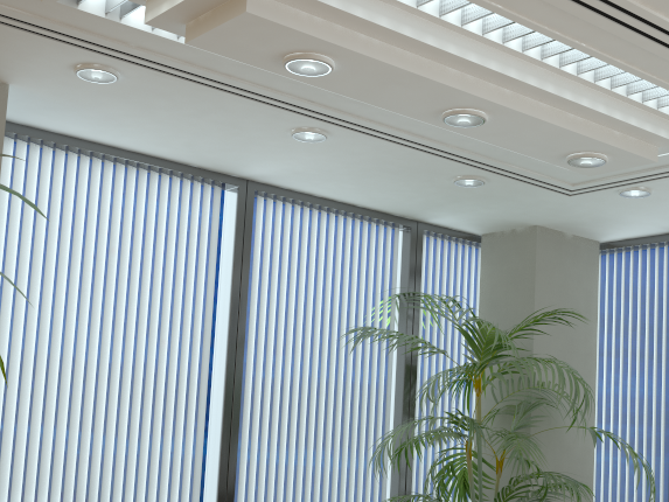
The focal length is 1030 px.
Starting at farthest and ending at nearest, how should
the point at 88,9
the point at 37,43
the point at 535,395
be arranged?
the point at 535,395 → the point at 37,43 → the point at 88,9

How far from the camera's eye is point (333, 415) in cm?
766

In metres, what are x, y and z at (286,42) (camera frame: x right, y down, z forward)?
(-0.19, -0.84, 4.27)

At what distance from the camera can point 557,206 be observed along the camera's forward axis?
24.5ft

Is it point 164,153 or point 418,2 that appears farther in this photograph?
point 164,153

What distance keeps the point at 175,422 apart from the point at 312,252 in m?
1.65

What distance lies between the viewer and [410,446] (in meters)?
7.21

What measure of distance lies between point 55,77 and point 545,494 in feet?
14.0

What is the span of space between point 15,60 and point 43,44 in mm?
303

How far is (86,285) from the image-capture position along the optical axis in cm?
652

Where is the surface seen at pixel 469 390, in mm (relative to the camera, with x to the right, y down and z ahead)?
(1063, 1096, 7996)

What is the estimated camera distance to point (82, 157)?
6.60 meters

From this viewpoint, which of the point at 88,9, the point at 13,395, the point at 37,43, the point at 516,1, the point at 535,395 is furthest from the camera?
the point at 535,395

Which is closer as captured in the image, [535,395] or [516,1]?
[516,1]

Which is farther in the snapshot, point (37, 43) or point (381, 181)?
point (381, 181)

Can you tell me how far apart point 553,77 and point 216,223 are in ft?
9.81

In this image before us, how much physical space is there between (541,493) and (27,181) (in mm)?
4082

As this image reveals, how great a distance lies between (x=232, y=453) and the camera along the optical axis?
6902 mm

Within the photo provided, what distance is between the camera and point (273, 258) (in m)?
7.42

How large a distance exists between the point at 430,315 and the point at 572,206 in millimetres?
1589

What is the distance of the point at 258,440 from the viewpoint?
284 inches

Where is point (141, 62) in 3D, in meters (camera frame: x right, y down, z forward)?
(-0.93, -0.91, 5.08)

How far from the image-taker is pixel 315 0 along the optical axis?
13.3ft
